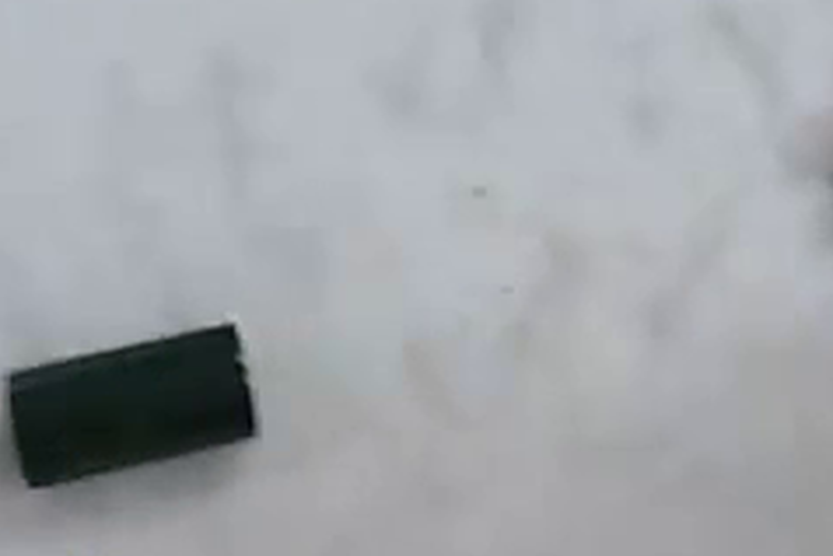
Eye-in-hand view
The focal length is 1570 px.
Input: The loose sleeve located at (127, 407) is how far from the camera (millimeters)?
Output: 252 millimeters
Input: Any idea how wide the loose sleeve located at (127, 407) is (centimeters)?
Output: 2.0 centimeters
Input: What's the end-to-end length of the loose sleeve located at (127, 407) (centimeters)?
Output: 3.9 centimeters
